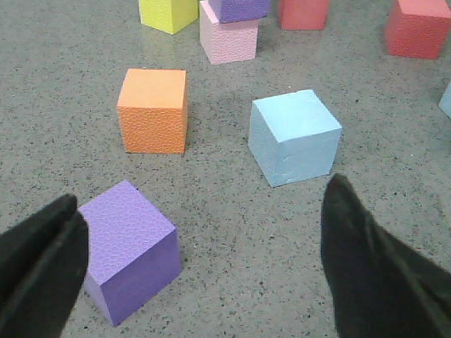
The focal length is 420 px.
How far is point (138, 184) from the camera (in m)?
0.385
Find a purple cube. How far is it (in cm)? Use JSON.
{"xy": [126, 251], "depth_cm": 26.7}
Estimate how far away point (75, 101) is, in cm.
47.6
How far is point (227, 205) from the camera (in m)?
0.369
